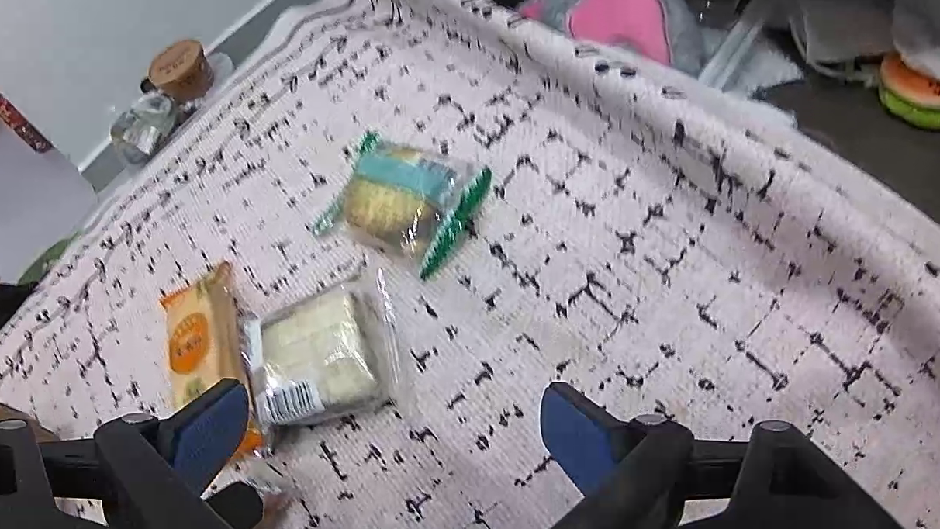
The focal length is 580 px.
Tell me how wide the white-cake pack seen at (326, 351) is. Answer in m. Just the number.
0.066
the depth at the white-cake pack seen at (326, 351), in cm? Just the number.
23.6
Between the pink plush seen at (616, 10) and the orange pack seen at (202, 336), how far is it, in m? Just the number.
0.252
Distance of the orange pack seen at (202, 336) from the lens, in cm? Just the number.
26.7
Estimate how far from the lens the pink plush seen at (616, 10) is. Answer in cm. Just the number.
24.2
